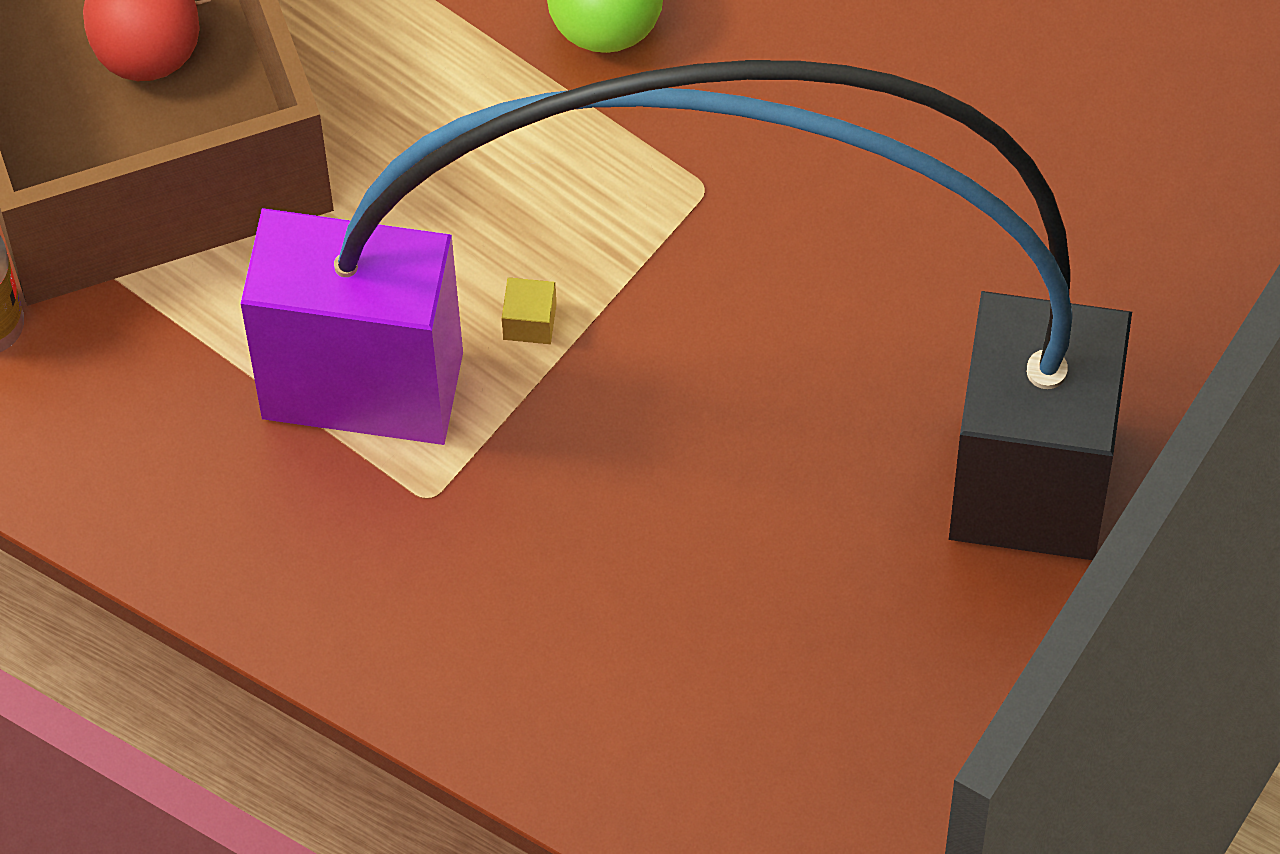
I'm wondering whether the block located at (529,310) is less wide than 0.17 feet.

yes

